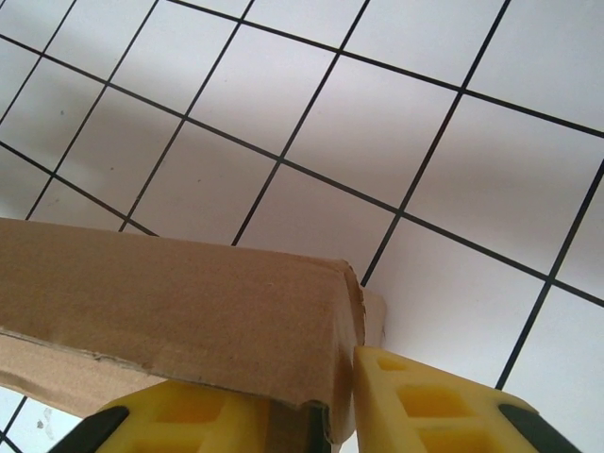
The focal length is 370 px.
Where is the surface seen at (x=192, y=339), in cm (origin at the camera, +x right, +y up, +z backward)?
(-2.3, -2.2, -7.7)

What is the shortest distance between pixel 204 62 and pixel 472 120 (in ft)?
0.750

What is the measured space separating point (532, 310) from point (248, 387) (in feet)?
0.723

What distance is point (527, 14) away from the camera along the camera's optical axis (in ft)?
0.869

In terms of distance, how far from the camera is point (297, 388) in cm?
6.8

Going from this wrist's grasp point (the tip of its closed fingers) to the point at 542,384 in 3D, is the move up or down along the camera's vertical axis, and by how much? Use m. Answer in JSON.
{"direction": "down", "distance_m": 0.056}

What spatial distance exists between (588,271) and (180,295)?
24.3 centimetres

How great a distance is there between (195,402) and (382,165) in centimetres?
22.7

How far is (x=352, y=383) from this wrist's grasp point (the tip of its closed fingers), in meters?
0.011

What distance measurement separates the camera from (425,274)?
0.246 meters

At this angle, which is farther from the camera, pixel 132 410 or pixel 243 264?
pixel 243 264

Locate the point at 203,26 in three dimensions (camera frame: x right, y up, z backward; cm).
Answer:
(-9.0, 18.6, -33.8)

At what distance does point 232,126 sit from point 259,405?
27.0cm

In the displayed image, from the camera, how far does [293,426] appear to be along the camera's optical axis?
0.077 meters

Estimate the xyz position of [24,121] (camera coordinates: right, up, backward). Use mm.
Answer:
(-279, 110, -371)

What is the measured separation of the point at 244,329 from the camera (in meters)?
0.078

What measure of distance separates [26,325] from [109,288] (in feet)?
0.060

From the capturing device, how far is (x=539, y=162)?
0.242 m

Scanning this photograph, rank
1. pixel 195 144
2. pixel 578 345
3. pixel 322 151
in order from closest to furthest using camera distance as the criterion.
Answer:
pixel 578 345 → pixel 322 151 → pixel 195 144

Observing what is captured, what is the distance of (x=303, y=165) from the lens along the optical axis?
284mm

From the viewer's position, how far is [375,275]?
0.254 meters

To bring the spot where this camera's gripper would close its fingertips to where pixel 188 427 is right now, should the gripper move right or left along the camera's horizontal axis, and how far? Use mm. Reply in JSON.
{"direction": "left", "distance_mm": 20}

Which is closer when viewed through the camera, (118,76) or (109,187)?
(109,187)

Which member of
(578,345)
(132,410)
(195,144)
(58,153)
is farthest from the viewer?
(58,153)

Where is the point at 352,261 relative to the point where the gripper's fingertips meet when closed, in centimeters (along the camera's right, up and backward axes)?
(3.3, 1.3, -16.7)

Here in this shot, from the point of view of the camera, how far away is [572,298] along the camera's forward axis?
22.2 cm
